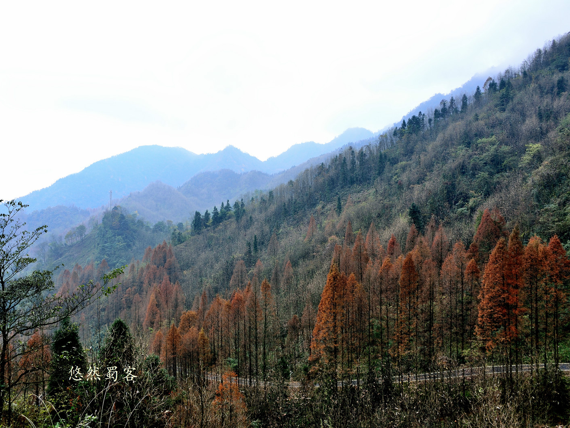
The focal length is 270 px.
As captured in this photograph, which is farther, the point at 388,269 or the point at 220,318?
the point at 220,318

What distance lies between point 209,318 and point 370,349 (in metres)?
26.1

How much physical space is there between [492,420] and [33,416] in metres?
25.9

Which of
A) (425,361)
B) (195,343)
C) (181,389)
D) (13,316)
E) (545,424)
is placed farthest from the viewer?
(195,343)

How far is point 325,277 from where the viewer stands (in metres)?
53.2

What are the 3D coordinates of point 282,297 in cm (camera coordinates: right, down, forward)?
(-48, 1696, 5556)

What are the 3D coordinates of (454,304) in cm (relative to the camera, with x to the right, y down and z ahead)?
(2177, 1176, 3601)

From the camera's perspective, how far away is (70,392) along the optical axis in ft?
53.2

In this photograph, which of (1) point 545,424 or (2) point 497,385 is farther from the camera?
(2) point 497,385

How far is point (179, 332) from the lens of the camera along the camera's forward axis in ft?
138

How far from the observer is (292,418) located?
887 inches

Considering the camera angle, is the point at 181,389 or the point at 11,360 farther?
the point at 181,389

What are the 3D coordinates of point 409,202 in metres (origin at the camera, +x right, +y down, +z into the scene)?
(35.27, -3.05, 79.24)

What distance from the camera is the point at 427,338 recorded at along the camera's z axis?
113 feet

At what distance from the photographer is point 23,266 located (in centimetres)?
1173

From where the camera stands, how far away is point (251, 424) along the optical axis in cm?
2391

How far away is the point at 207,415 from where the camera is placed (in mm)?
17113

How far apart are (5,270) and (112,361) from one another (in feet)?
21.9

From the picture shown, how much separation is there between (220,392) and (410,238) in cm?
4177

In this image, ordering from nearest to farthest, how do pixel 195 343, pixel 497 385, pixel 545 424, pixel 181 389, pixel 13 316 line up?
pixel 13 316, pixel 545 424, pixel 497 385, pixel 181 389, pixel 195 343

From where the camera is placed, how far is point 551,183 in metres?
49.9

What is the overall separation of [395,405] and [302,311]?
81.8 ft

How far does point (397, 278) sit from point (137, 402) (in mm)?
32438
